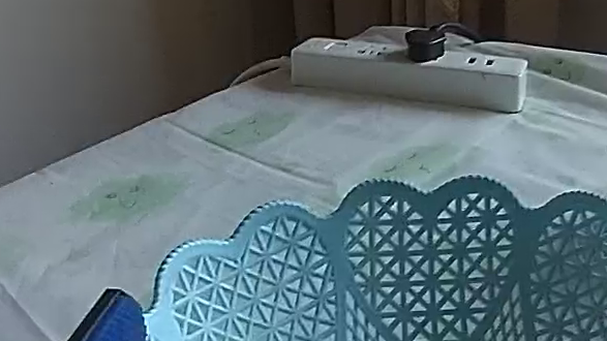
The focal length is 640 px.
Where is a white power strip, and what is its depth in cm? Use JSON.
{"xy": [338, 65], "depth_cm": 49.6}
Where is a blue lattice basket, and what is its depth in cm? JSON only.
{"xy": [407, 331], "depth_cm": 23.3}
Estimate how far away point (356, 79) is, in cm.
49.2
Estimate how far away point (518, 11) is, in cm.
76.9
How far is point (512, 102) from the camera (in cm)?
45.8
